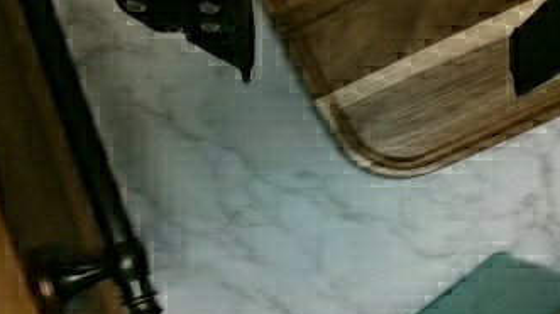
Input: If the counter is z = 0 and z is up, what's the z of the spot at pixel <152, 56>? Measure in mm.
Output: 0 millimetres
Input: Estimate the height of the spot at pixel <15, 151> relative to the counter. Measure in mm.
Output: 81 millimetres
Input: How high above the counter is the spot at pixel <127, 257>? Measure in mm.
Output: 85 millimetres
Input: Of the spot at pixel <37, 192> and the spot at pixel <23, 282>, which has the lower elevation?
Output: the spot at pixel <37, 192>
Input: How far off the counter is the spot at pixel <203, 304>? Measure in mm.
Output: 0 millimetres
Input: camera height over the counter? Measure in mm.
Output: 426 millimetres
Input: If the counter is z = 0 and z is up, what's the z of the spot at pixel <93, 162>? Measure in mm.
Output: 83 millimetres
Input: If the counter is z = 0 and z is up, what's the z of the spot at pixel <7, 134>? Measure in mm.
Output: 85 millimetres
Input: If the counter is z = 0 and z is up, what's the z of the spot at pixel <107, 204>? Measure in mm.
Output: 83 millimetres
